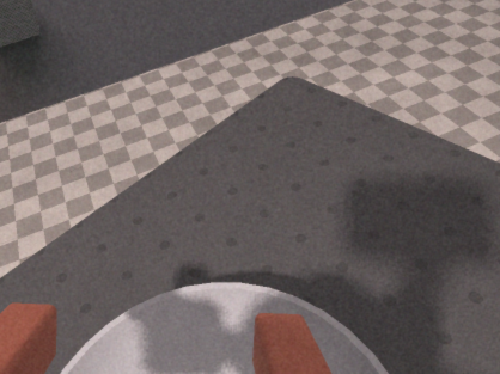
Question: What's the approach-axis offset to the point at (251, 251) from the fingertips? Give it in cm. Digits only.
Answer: 15.5

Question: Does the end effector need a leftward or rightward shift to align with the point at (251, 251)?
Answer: right

